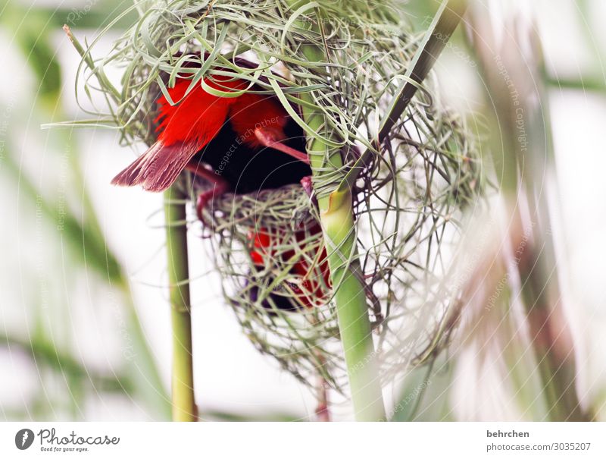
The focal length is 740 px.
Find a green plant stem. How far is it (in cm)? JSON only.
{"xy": [180, 306], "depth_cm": 28.7}
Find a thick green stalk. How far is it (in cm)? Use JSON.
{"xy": [345, 278], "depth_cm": 24.7}
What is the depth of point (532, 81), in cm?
28.9
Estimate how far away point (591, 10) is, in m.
0.292
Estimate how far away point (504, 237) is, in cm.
28.7
